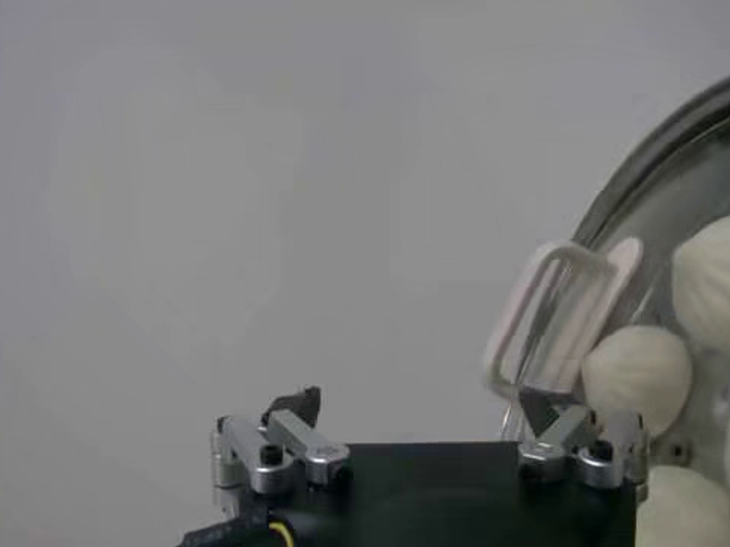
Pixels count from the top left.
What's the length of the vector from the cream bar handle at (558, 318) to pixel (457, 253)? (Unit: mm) 223 mm.
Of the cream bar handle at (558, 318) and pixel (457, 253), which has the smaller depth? The cream bar handle at (558, 318).
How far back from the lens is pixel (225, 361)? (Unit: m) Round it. 0.58 m.
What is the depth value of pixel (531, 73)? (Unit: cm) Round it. 57 cm.
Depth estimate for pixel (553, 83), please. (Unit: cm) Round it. 57 cm.
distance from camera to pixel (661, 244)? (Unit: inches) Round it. 13 in.
